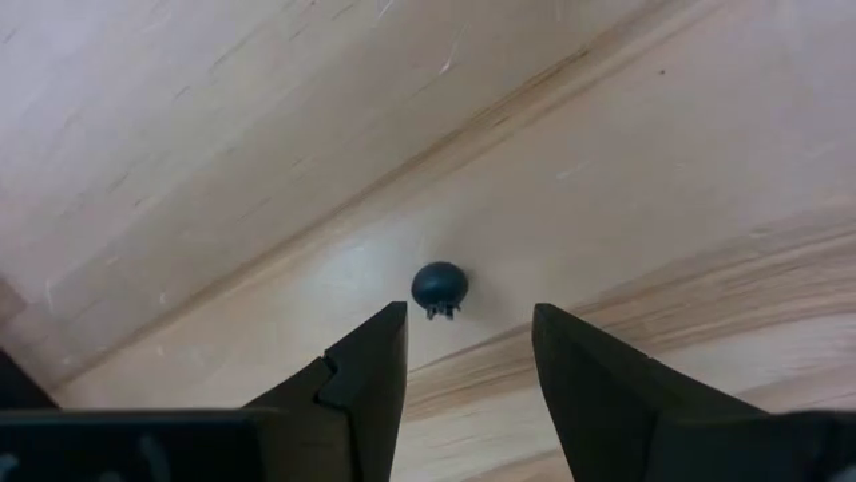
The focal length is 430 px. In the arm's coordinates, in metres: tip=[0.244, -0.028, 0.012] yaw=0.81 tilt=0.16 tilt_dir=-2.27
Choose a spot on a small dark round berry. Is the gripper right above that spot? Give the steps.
Small dark round berry: pixel (439, 284)
Going straight down, the gripper lands at: (481, 260)
Offset right in the picture ≈ -0.011 m
Offset up in the picture ≈ 0.004 m
Picture right, in the arm's axes = (cos(yaw), sin(yaw)) = (cos(0.81), sin(0.81)) = (0.689, 0.724)
Picture up, in the arm's axes = (-sin(yaw), cos(yaw)) = (-0.724, 0.689)
Move = offset right · picture right + offset up · picture up = -0.011 · (0.689, 0.724) + 0.004 · (-0.724, 0.689) = (-0.010, -0.005) m
New position = tip + move = (0.244, -0.028) + (-0.010, -0.005) = (0.234, -0.033) m
Length of the move = √((-0.010)² + (-0.005)²) = 0.011 m
Lined up (within 0.02 m)? 0.011 < 0.02, so yes
